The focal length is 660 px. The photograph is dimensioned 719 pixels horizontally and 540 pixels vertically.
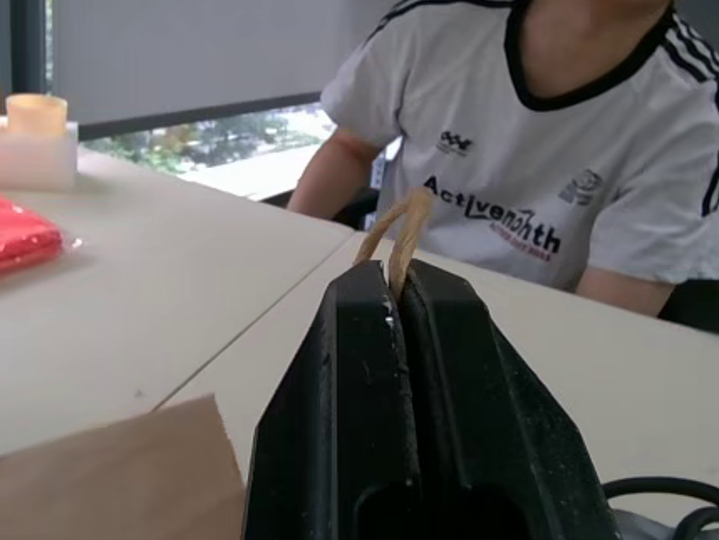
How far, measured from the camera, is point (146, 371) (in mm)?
430

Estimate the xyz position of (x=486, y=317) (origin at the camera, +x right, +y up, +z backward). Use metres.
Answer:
(0.015, -0.005, -0.078)

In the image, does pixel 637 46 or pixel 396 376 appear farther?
pixel 637 46

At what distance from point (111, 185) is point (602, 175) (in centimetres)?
55.8

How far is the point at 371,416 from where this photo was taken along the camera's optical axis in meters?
0.06

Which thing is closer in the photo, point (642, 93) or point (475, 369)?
point (475, 369)

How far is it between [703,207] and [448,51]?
1.125 feet

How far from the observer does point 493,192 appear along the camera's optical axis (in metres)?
0.83

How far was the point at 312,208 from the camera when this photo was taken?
0.96 metres

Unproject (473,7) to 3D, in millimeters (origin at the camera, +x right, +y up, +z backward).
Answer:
(138, 321, -801)

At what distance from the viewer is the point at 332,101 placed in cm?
93.4

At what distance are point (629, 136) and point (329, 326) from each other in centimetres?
73.8

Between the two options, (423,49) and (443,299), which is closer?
(443,299)

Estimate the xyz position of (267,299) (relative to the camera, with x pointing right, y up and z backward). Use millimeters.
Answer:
(-76, -24, -543)

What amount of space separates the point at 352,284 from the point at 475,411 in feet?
0.08

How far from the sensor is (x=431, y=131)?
84.9 centimetres

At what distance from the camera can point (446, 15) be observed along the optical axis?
2.669 feet

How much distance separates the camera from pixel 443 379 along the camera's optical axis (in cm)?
6.8

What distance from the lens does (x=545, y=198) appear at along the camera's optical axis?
80.0cm

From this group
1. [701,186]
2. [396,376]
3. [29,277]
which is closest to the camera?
[396,376]

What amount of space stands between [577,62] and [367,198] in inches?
14.39

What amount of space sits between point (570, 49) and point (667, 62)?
0.337 ft

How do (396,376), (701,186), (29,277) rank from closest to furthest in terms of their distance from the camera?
(396,376), (29,277), (701,186)
